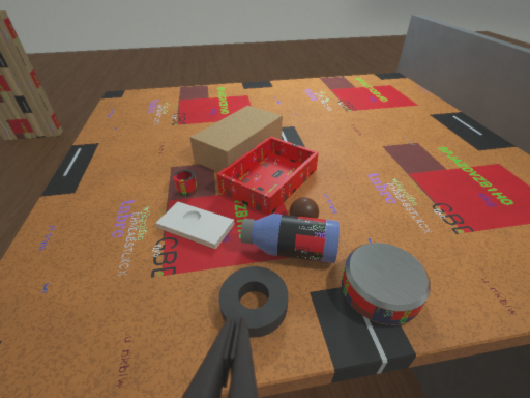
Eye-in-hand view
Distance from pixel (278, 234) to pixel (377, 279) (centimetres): 11.2
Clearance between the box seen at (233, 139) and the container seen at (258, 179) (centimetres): 1.2
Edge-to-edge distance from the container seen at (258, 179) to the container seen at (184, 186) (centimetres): 3.4
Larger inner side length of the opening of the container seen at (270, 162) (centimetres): 13.0
